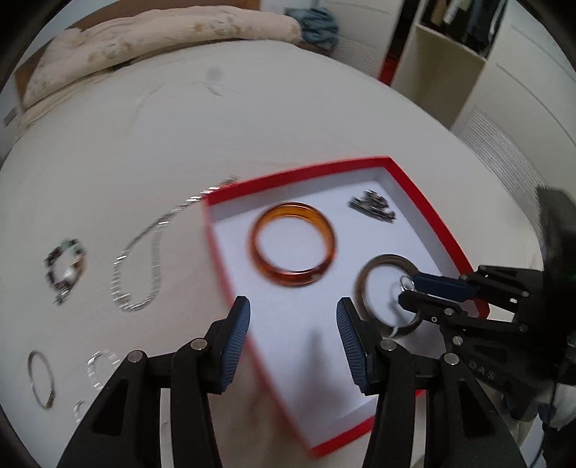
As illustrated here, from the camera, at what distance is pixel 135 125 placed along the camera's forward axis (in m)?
0.27

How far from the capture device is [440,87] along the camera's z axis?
3.535 ft

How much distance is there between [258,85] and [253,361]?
47.7 cm

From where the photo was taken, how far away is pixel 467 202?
0.27 metres

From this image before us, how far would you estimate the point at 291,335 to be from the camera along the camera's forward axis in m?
0.15

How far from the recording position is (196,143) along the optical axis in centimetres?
24.6

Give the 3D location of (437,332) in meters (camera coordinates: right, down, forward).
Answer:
(0.132, 0.080, 0.158)

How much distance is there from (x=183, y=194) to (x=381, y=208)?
7.93 inches

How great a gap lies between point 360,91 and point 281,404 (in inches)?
24.13

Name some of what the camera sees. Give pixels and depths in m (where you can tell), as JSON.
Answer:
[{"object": "blue cloth", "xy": [319, 25]}, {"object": "small silver ring", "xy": [405, 283]}, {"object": "beaded bracelet", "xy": [64, 266]}, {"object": "red box", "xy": [422, 203], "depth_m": 0.195}, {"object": "dark metal bangle", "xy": [364, 277]}, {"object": "amber bangle", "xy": [292, 250]}]

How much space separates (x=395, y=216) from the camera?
211mm

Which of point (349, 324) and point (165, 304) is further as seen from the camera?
point (165, 304)

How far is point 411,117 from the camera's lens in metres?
0.41

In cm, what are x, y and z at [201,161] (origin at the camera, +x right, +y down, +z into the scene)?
(-10.5, -9.6, 22.8)

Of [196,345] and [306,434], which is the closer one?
[196,345]

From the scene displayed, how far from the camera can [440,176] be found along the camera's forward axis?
0.939ft

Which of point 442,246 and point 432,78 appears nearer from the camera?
point 442,246

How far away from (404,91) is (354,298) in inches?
65.87
